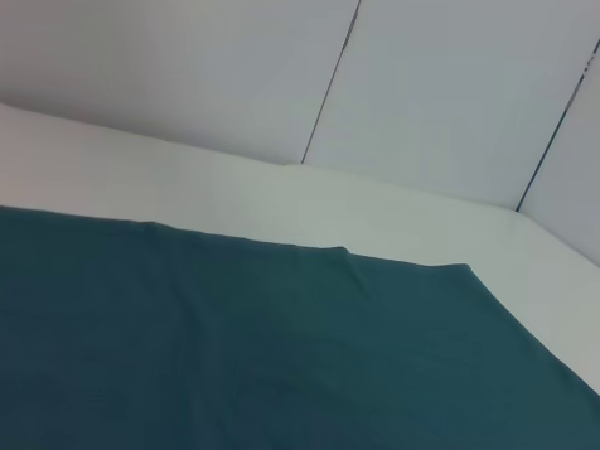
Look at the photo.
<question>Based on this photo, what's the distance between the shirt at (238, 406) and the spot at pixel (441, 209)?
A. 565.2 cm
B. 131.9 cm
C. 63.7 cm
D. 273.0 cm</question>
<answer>C. 63.7 cm</answer>
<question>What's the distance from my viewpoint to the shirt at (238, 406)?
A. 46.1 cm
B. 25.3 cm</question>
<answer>A. 46.1 cm</answer>
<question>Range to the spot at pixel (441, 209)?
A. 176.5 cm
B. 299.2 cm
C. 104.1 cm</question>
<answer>C. 104.1 cm</answer>
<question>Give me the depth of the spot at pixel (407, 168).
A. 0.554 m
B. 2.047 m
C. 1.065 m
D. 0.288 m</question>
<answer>C. 1.065 m</answer>
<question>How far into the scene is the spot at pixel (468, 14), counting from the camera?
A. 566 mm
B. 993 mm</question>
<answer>B. 993 mm</answer>
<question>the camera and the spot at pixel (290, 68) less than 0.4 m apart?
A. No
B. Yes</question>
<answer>A. No</answer>
